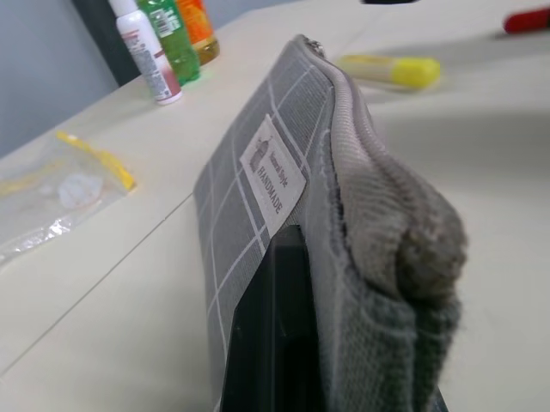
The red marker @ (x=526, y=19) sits 12 in from the camera.
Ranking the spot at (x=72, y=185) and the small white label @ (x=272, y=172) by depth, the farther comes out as the spot at (x=72, y=185).
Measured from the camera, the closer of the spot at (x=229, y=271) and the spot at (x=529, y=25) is the spot at (x=229, y=271).
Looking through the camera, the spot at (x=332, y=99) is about 4 in away.
